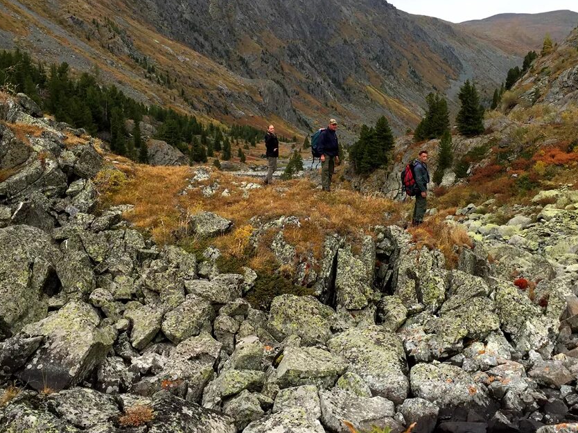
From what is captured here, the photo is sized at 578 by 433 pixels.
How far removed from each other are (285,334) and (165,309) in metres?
3.48

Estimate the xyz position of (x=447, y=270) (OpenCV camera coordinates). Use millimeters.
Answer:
(5535, 1870, 14448)

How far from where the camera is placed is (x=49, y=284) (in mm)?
13135

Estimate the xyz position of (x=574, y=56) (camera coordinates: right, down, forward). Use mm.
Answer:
(41853, -23400, 57888)

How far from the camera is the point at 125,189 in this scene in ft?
61.9

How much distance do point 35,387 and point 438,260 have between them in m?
11.9

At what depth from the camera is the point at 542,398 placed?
9.28 m

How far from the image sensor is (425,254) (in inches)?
574

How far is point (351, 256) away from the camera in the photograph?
48.9ft

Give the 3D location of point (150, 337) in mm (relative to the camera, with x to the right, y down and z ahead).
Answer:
(-3641, 3170, 11614)

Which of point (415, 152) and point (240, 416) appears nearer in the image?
point (240, 416)

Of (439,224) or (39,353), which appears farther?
(439,224)

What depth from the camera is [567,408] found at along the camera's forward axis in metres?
8.95

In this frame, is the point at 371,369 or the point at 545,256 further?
the point at 545,256

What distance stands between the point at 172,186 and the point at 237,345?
10.3 meters

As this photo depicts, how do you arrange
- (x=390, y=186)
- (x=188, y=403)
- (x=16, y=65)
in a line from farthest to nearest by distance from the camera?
(x=16, y=65)
(x=390, y=186)
(x=188, y=403)

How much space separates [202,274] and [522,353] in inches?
390

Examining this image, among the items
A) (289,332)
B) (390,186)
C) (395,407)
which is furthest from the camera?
(390,186)

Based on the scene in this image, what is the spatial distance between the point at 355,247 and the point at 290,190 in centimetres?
551

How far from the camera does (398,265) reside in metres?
14.8

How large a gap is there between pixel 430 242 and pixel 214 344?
27.3 ft

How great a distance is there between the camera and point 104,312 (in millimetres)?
12639

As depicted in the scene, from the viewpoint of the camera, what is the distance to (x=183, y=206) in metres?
17.8
